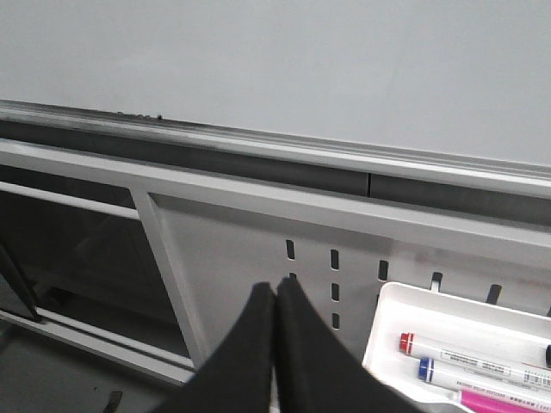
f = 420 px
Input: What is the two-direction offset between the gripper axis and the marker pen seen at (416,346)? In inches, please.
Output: It's 4.1 in to the right and 5.7 in down in the gripper's frame.
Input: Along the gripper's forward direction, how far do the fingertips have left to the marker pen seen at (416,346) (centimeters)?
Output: Something like 15.8 cm.
